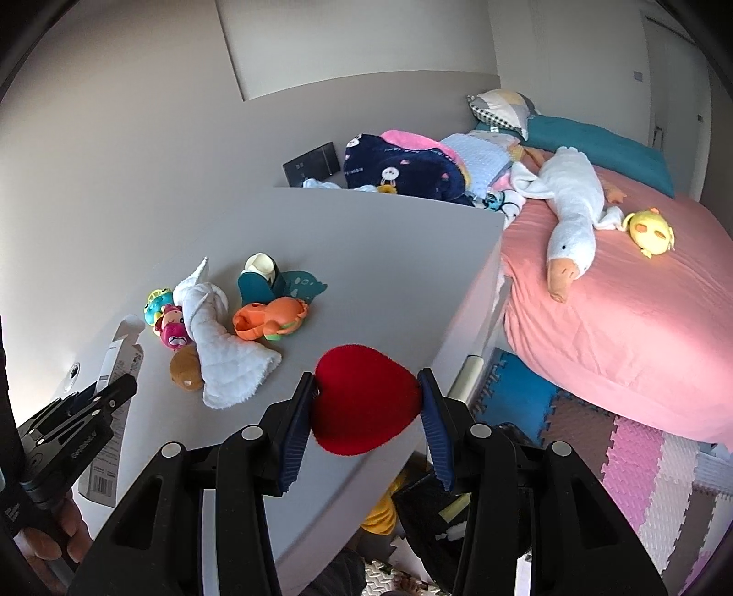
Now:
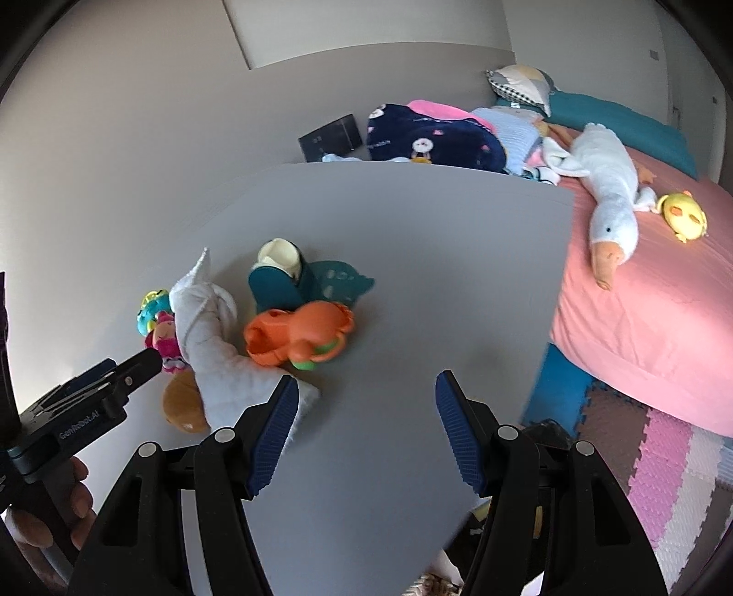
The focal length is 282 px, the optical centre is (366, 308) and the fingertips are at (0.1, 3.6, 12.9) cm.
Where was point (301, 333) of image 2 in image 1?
[272, 317]
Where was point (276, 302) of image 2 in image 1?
[257, 298]
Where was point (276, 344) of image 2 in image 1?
[254, 324]
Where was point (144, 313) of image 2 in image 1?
[151, 306]
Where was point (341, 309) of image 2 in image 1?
[300, 303]
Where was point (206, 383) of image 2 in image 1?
[204, 350]
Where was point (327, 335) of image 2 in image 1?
[289, 318]
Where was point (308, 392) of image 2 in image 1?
[274, 355]
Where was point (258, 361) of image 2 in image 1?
[242, 336]
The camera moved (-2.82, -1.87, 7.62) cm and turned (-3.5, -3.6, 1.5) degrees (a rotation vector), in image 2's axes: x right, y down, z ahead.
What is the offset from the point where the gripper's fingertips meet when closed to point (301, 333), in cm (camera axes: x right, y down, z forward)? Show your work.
Match in image 1: (272, 317)
Lens distortion: small
With the camera's turn undone = (272, 317) rotated by (3.5, 3.6, -1.5) degrees = (291, 302)
Shift in y = 302 − 333 = -31 px
Pixels from centre = 302 − 308 = -6 px
Depth = (focal length × move down − pixels from centre × move ahead) / shift = (282 × (-1.87) − (-6) × 7.62) / (-31) = (-527.34 − (-45.72)) / (-31) = -481.62 / (-31) = 15.5 cm
Right of the camera = (x − centre x) × depth / focal length = (301 − 366) × 15.5 / 282 = -3.6 cm
Down from the camera = (y − centre y) × depth / focal length = (333 − 308) × 15.5 / 282 = 1.4 cm
From the fingertips = (right, down, depth) − fingertips = (-3.6, 1.4, 15.5) − (0.1, 3.6, 12.9) = (-3.7, -2.2, 2.6) cm
Would closing now pinch that exact spot? no
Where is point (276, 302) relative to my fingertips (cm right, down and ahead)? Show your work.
Match in image 1: (257, 298)
Lens distortion: small
With the camera's turn undone = (257, 298) rotated by (3.5, 3.6, -1.5) degrees = (276, 284)
Shift in y = 284 − 302 = -18 px
Pixels from centre = 284 − 308 = -24 px
Depth = (focal length × move down − pixels from centre × move ahead) / shift = (282 × (-1.87) − (-24) × 7.62) / (-18) = (-527.34 − (-182.88)) / (-18) = -344.46 / (-18) = 19.1 cm
Right of the camera ≈ -6.3 cm
Down from the camera ≈ -0.4 cm
From the fingertips = (right, down, depth) − fingertips = (-6.3, -0.4, 19.1) − (0.1, 3.6, 12.9) = (-6.4, -4.0, 6.2) cm
Would closing now pinch that exact spot? no
